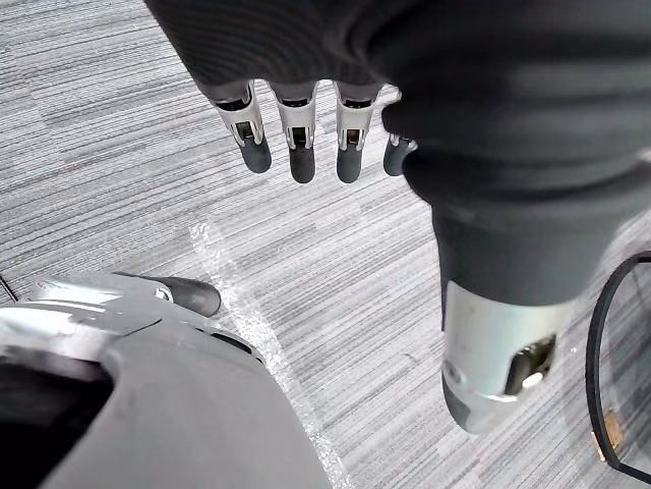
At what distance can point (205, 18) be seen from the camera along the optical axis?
0.069 metres

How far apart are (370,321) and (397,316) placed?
0.208ft

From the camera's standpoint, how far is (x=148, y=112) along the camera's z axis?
55.0cm

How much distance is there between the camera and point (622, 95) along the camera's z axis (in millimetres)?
45

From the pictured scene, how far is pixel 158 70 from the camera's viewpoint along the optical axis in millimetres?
561

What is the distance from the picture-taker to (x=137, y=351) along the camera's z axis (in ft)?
0.500

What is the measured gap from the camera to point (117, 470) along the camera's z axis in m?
0.091

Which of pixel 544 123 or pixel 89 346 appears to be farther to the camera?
pixel 89 346

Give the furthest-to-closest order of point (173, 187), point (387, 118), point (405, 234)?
1. point (405, 234)
2. point (173, 187)
3. point (387, 118)

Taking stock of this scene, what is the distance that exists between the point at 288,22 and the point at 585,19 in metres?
0.053

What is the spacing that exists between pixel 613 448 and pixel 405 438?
0.680 meters

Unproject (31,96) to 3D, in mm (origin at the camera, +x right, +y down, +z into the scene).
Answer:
(-500, -259, 498)

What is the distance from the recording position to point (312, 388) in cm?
60.1

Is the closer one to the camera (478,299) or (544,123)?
(544,123)

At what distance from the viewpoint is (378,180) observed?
2.265 feet

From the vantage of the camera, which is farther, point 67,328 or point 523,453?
point 523,453

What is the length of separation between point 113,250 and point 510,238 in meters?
0.610

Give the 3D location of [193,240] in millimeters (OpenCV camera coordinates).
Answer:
(-255, -23, 556)

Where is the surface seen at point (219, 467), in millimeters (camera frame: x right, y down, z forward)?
(-41, 76, 109)

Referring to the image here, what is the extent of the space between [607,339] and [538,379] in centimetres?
110.4

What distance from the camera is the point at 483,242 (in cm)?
6.4

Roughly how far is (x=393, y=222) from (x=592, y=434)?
81.6cm

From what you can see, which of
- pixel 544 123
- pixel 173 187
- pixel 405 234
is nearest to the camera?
pixel 544 123
